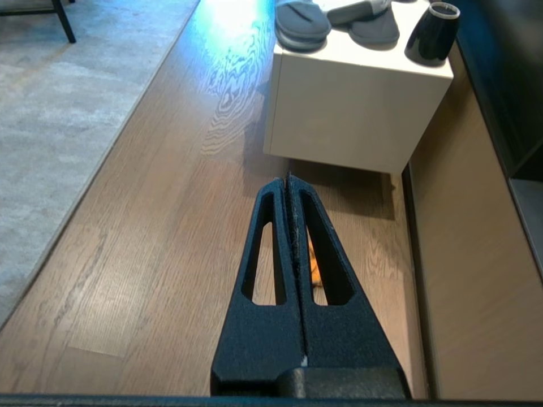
- which nearer point (394, 30) or point (526, 291): Point (526, 291).
